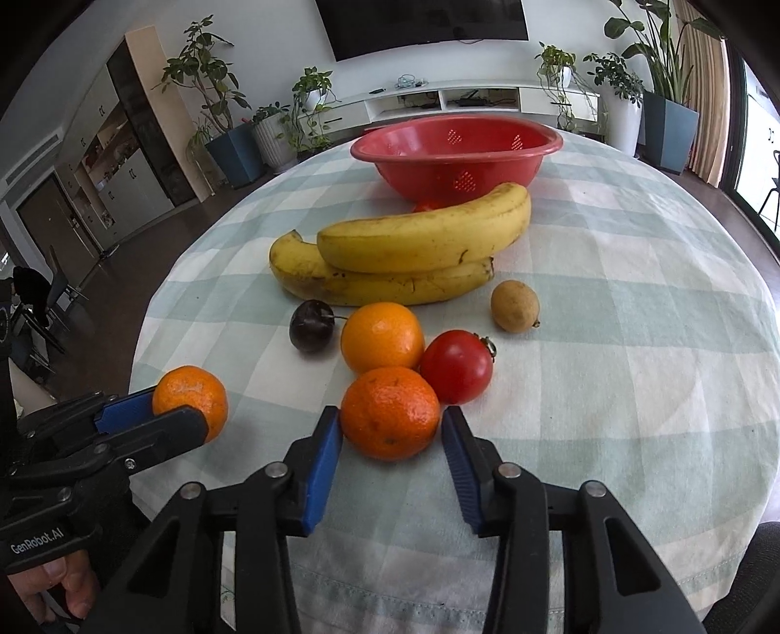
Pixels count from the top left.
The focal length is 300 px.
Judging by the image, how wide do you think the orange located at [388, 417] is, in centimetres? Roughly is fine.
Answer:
about 4 cm
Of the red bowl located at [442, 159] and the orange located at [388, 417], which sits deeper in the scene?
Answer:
the red bowl
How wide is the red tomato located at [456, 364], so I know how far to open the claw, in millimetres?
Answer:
about 30 mm
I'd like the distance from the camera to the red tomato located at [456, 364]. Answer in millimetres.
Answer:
about 115 mm
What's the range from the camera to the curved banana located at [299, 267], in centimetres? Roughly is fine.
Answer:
about 17 cm
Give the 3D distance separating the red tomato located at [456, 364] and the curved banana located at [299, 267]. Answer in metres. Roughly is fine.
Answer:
about 0.12 m
